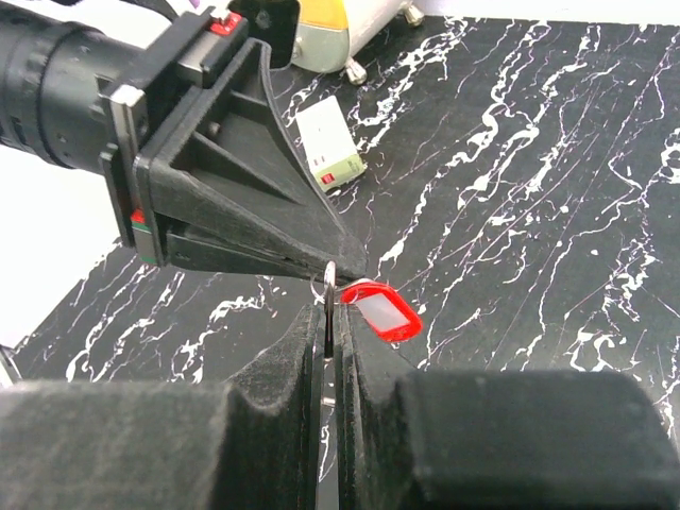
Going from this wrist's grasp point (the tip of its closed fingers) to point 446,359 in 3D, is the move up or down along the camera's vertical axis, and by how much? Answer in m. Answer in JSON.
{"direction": "down", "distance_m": 0.064}

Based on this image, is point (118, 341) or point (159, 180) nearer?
point (159, 180)

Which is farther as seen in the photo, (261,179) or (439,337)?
(439,337)

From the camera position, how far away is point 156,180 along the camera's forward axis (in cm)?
13.5

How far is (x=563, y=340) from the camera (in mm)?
312

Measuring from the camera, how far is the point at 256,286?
0.446 metres

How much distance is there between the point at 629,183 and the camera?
35.7cm

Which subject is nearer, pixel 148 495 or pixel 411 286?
pixel 148 495

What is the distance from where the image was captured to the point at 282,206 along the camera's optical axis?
15.9 centimetres

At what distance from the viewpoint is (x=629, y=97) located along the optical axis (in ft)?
1.320

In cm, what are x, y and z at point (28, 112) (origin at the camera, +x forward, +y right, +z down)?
(15.5, -11.7, -5.5)

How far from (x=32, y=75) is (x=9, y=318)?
0.561 meters

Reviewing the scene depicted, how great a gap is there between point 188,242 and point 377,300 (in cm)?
7.6

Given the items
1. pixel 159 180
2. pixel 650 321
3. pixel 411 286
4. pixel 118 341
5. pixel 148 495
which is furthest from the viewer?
pixel 118 341

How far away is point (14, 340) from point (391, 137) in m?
0.559

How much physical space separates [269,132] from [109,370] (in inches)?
15.85

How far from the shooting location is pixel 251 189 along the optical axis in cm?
15.8

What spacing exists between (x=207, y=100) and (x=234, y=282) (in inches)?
12.72

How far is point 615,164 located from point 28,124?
0.424m

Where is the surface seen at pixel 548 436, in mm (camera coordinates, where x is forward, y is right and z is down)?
(31, 16, 13)

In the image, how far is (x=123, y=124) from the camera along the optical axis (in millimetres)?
129

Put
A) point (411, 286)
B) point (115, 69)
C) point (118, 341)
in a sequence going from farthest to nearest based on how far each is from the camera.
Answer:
point (118, 341) > point (411, 286) > point (115, 69)

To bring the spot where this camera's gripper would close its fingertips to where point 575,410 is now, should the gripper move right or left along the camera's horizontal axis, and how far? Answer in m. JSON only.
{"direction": "right", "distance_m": 0.026}

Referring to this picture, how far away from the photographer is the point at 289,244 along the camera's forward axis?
14.9 centimetres

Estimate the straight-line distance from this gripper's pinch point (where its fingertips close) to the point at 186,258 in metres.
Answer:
0.059

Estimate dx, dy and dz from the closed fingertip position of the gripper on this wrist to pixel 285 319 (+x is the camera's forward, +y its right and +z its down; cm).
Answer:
(26.2, -4.6, 4.3)

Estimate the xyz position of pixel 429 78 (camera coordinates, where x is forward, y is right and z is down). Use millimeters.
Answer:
(520, 111, -226)
